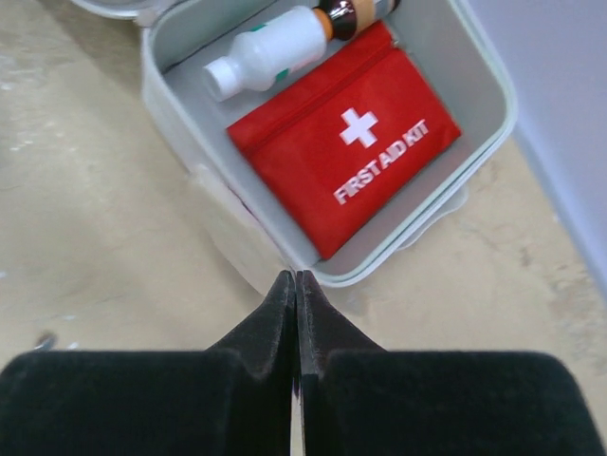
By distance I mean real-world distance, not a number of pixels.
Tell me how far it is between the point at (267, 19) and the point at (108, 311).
The distance is about 0.278 meters.
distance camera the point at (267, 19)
Roughly 0.364 meters.
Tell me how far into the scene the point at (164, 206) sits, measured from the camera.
I'd estimate 0.331 meters.
